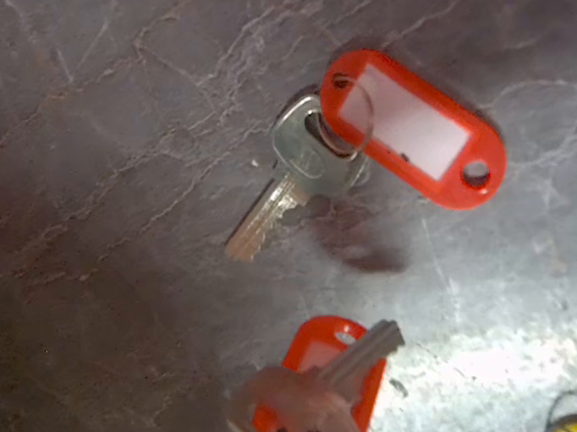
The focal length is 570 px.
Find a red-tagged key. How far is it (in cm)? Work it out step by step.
Location: (435, 144)
Edge pixels: (327, 73), (498, 187)
Size in pixels = sqrt((498 - 327)**2 + (187 - 73)**2) = 206 px
Actual size ~ 4.9 cm
Distance = focal length * actual size / size in pixels = 570 * 4.9 / 206 = 13.6 cm
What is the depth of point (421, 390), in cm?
15.8
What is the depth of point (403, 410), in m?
0.16
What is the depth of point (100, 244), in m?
0.18
